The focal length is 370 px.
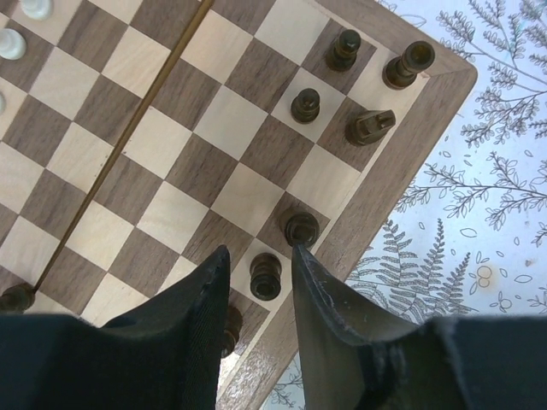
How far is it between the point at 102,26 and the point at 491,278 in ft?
0.896

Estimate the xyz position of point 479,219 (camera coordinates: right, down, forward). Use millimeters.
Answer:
(128, 9, 231)

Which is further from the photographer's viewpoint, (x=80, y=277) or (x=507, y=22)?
(x=507, y=22)

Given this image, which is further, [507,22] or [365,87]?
[507,22]

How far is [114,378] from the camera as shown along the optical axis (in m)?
0.043

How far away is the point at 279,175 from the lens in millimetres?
204

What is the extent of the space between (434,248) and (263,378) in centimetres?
13.0

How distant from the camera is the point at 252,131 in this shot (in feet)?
0.665

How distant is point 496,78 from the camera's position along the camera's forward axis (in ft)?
0.749

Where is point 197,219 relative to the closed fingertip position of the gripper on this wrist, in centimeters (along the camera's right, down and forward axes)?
(-3.7, -1.2, 5.5)

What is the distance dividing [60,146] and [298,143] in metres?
0.133

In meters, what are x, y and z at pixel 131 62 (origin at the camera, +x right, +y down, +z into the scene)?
(-0.078, -0.078, 0.201)

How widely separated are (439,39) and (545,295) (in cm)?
17.2

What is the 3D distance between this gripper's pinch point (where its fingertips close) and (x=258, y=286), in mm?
24

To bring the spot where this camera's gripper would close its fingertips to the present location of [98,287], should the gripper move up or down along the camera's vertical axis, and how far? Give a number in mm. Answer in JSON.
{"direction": "down", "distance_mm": 27}

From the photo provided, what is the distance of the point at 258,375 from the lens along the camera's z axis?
208mm

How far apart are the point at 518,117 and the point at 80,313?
0.936 feet

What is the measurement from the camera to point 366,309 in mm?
82

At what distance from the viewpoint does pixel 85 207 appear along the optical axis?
0.203 meters

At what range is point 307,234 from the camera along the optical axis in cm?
18.9

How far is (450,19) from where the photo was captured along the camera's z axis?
0.227m

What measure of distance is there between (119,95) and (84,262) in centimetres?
9.6

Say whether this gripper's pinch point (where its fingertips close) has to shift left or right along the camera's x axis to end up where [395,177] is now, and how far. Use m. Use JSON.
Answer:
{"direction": "right", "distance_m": 0.072}

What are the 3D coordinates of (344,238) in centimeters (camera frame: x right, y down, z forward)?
(3.9, 1.9, 20.6)

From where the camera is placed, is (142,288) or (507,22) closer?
(142,288)
